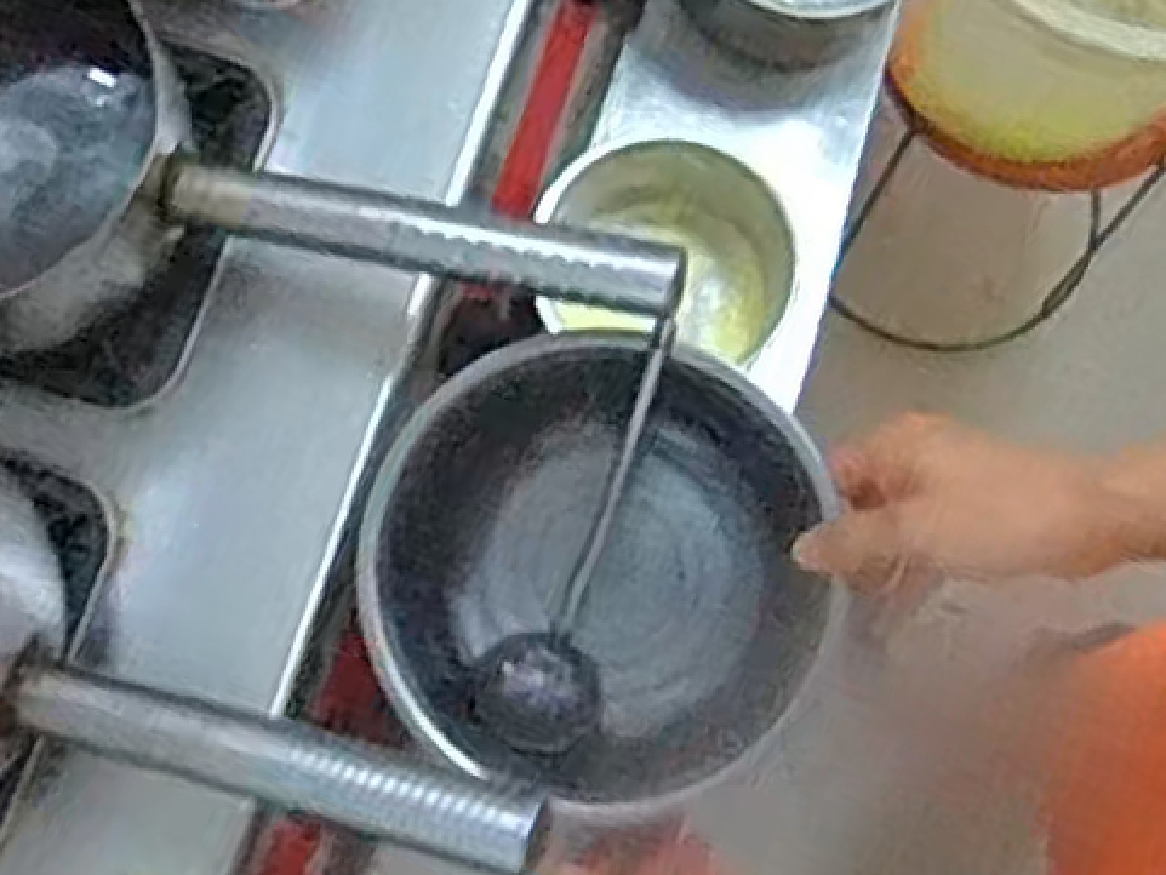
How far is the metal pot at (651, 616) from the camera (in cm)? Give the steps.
Opposite edges: (597, 333), (600, 819)
Physical size ≈ 21.6 cm
Size in the image = √((600 - 597)² + (819 - 333)²) = 486 px
Focal length ≈ 1490 px
Distance from the camera = focal length · physical size / size in the image = 1490 · 21.6 / 486 = 66.2 cm
